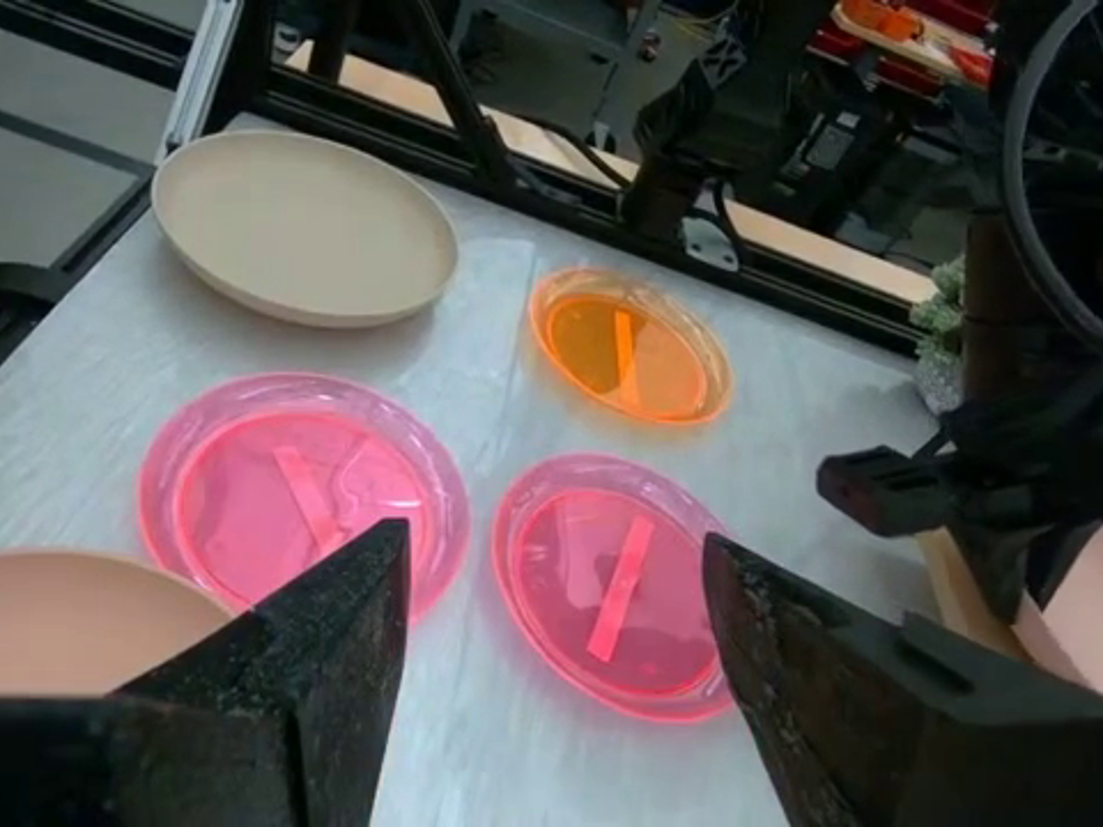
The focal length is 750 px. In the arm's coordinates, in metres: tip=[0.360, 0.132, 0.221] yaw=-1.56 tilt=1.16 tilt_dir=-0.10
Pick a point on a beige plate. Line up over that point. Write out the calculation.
Beige plate: at (304, 228)
Going straight down, the gripper lands: below the image
Error right in the image ≈ -0.080 m
Error up in the image ≈ 0.390 m
Image right, in the arm's axes = (cos(yaw), sin(yaw)) = (cos(-1.56), sin(-1.56)) = (0.011, -1.000)
Image up, in the arm's axes = (-sin(yaw), cos(yaw)) = (1.000, 0.011)
Move = error right × image right + error up × image up = -0.080 × (0.011, -1.000) + 0.390 × (1.000, 0.011) = (0.389, 0.084) m
Goal = tip + move = (0.360, 0.132) + (0.389, 0.084) = (0.749, 0.216) m
Distance to move = √(0.389² + 0.084²) = 0.398 m
Lined up before moving (within 0.02 m)? 0.398 ≥ 0.02, so no
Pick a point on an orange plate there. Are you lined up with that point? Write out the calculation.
Orange plate there: at (626, 343)
Going straight down, the gripper lands: below the image
Error right in the image ≈ 0.158 m
Error up in the image ≈ 0.357 m
Image right, in the arm's axes = (cos(yaw), sin(yaw)) = (cos(-1.56), sin(-1.56)) = (0.011, -1.000)
Image up, in the arm's axes = (-sin(yaw), cos(yaw)) = (1.000, 0.011)
Move = error right × image right + error up × image up = 0.158 × (0.011, -1.000) + 0.357 × (1.000, 0.011) = (0.359, -0.154) m
Goal = tip + move = (0.360, 0.132) + (0.359, -0.154) = (0.719, -0.022) m
Distance to move = √(0.359² + (-0.154)²) = 0.391 m
Lined up (within 0.02 m)? 0.391 ≥ 0.02, so no
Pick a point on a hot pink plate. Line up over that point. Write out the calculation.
Hot pink plate: at (290, 458)
Going straight down, the gripper lands: below the image
Error right in the image ≈ -0.052 m
Error up in the image ≈ 0.190 m
Image right, in the arm's axes = (cos(yaw), sin(yaw)) = (cos(-1.56), sin(-1.56)) = (0.011, -1.000)
Image up, in the arm's axes = (-sin(yaw), cos(yaw)) = (1.000, 0.011)
Move = error right × image right + error up × image up = -0.052 × (0.011, -1.000) + 0.190 × (1.000, 0.011) = (0.189, 0.054) m
Goal = tip + move = (0.360, 0.132) + (0.189, 0.054) = (0.549, 0.186) m
Distance to move = √(0.189² + 0.054²) = 0.197 m
Lined up before moving (within 0.02 m)? 0.197 ≥ 0.02, so no
